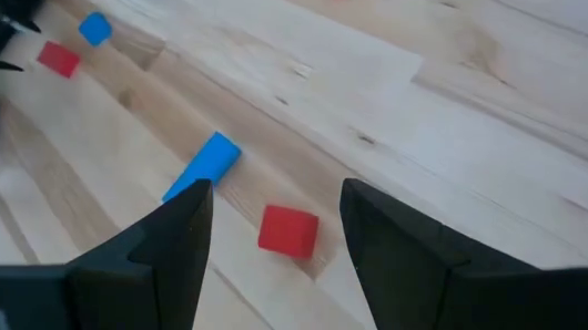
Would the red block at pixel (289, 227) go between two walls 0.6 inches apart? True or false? false
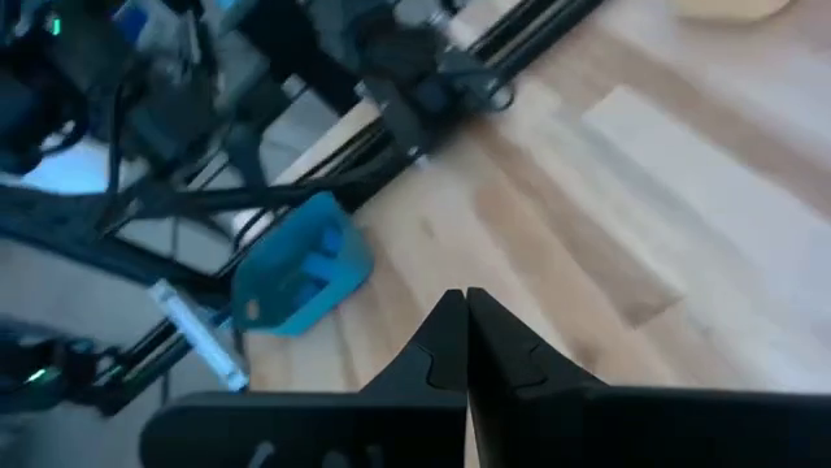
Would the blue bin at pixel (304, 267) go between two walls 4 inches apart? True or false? false
